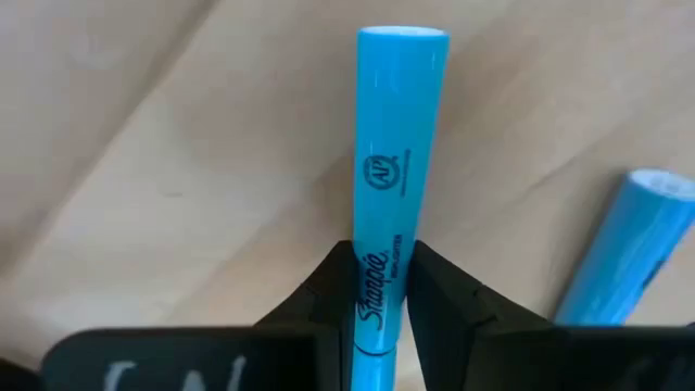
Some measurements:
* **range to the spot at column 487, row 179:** 4.2 inches.
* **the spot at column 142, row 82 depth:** 3.4 inches.
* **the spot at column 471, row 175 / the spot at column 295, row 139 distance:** 2.1 inches.
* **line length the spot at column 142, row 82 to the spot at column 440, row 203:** 3.5 inches.
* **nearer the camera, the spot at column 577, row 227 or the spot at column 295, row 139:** The spot at column 295, row 139.
